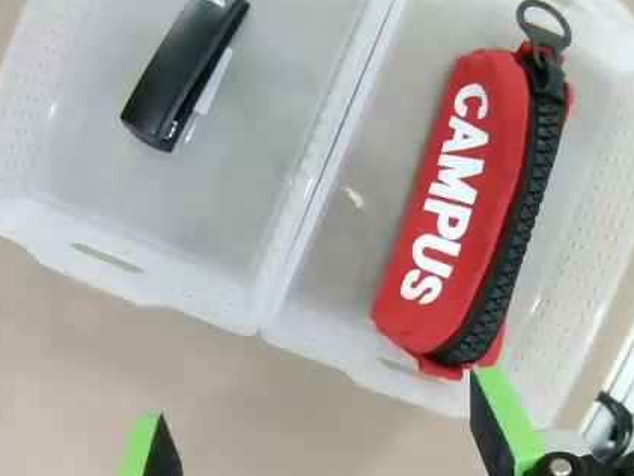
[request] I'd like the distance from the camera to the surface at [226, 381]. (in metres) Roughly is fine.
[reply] 0.41 m
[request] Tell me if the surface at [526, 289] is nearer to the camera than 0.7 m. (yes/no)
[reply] Yes
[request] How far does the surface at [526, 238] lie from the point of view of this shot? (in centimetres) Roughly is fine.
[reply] 30 cm
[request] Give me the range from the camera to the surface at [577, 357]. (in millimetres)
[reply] 341 mm
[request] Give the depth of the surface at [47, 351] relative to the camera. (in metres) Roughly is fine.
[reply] 0.39 m
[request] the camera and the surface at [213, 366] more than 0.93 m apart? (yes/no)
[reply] No
